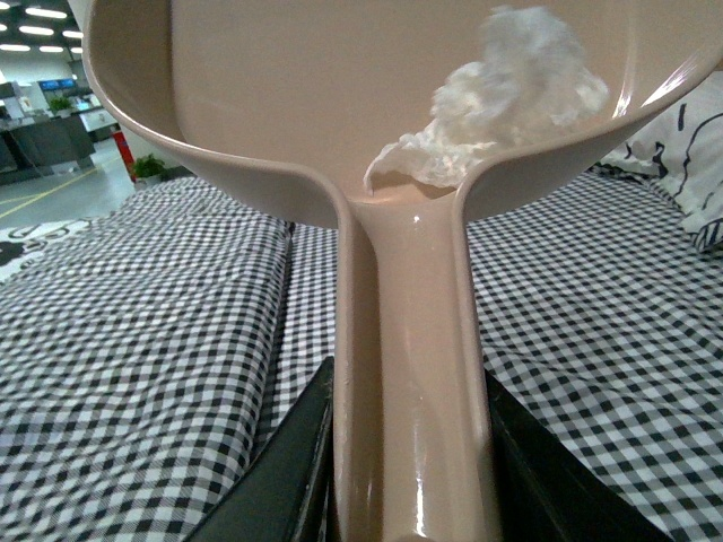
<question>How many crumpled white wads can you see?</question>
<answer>Just one.</answer>
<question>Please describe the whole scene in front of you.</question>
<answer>A beige dustpan fills much of my view, with its handle pointing down towards me and a crumpled white tissue resting in its pan. Behind it is a wide surface covered in black-and-white checked fabric, with a black-and-white patterned pillow on the right. In the background on the left there is a large indoor space with ceiling lights, a grey floor and some green plants.</answer>
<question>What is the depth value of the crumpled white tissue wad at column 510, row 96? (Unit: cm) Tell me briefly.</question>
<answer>Looks like 15.3 centimeters.</answer>
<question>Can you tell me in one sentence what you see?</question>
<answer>A beige dustpan with a crumpled white tissue in it is held up in front of me, over a surface covered in black-and-white checked fabric.</answer>
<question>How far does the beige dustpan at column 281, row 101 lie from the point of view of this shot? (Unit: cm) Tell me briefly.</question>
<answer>Looks like 18.9 centimeters.</answer>
